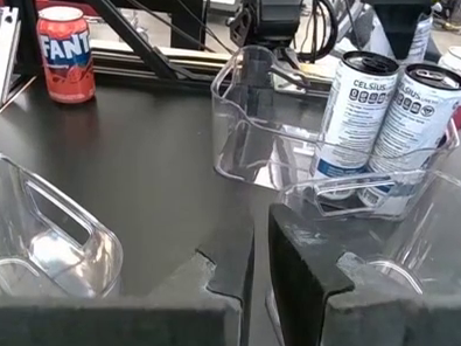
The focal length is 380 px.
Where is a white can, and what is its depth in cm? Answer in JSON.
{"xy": [363, 85], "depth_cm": 31.7}
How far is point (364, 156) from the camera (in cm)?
37.5
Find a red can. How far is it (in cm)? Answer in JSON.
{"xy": [62, 25], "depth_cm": 48.5}
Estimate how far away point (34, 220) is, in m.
0.295
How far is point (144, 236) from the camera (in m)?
0.371
